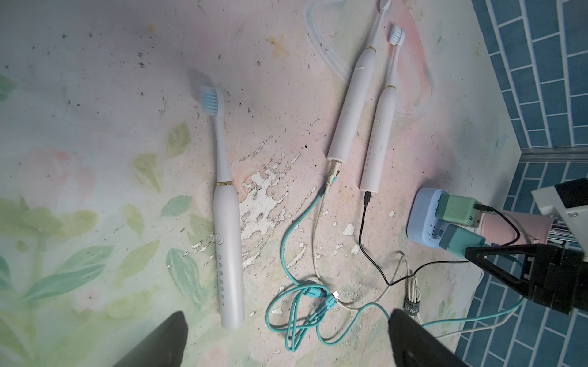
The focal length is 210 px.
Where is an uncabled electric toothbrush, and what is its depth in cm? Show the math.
Location: (227, 254)
Edge pixels: (212, 87), (236, 328)
Apparent span = √((236 − 212)² + (328 − 87)²) = 242 px
True span ≈ 21.2 cm
Distance from the camera = focal length × true span ÷ apparent span = 210 × 21.2 ÷ 242 = 18.4 cm
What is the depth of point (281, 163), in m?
0.23
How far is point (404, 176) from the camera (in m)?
0.35
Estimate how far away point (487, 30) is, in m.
0.42
